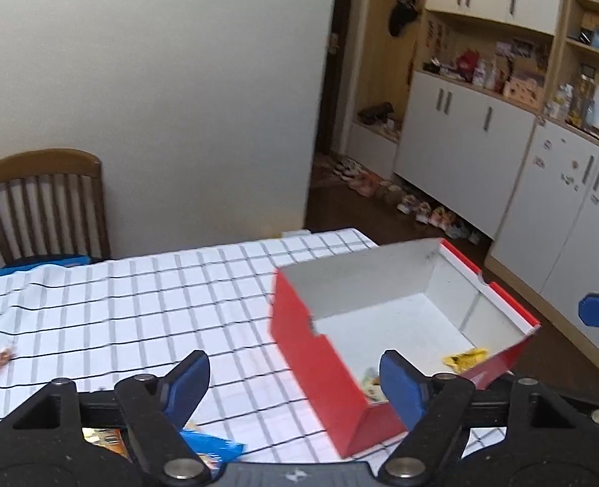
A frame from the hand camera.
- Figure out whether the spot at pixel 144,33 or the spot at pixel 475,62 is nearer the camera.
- The spot at pixel 144,33
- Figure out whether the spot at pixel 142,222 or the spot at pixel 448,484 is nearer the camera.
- The spot at pixel 448,484
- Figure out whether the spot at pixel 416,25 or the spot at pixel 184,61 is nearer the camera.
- The spot at pixel 184,61
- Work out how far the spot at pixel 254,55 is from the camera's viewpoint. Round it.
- 1.10 m
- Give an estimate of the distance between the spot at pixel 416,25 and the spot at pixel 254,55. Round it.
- 2.07 m
